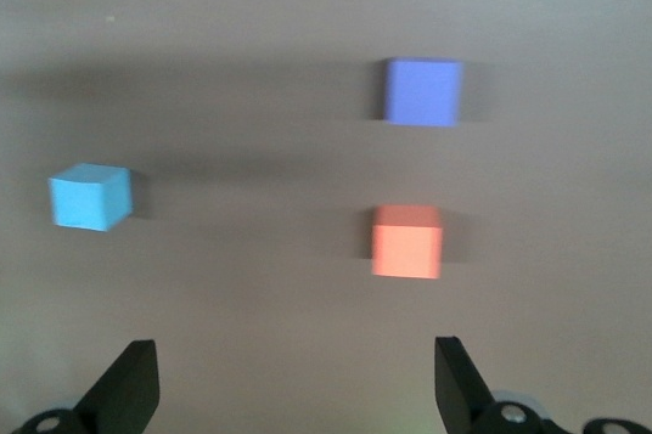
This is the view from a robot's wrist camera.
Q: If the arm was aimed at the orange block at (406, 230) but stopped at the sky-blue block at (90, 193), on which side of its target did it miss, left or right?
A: Left.
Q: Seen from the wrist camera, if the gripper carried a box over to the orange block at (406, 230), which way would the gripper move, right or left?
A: Right.
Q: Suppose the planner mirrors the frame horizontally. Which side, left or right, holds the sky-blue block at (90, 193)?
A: Right.
